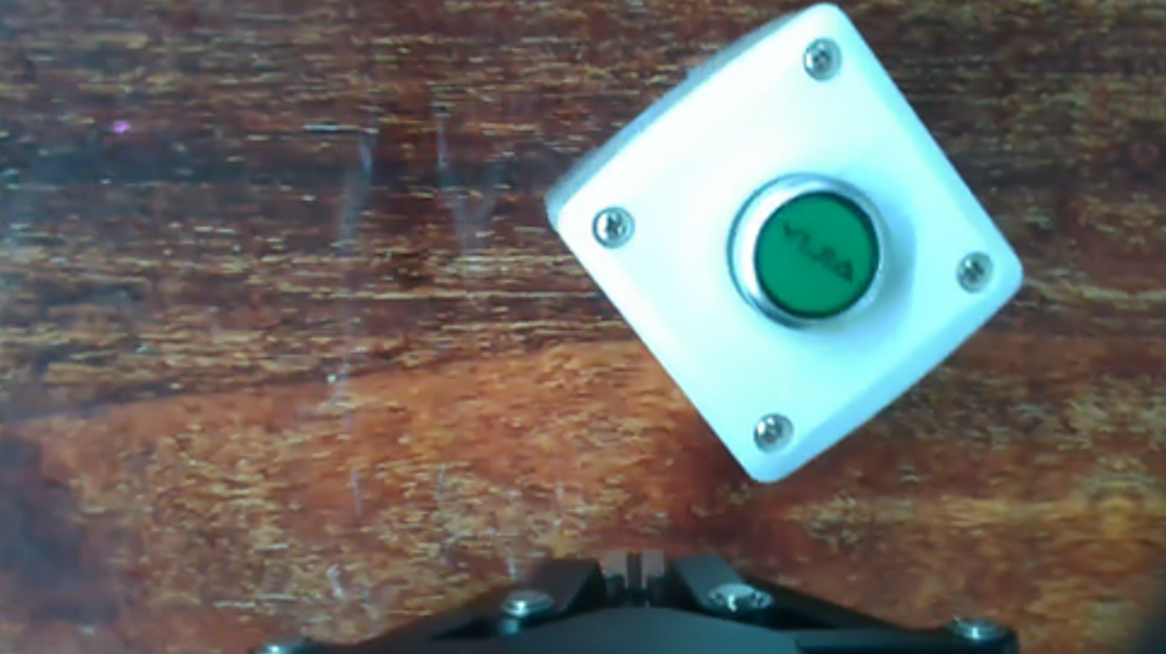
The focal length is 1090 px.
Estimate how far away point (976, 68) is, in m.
0.29
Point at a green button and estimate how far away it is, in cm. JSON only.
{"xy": [819, 244], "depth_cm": 20.1}
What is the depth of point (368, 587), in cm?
28.5
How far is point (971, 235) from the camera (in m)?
0.22
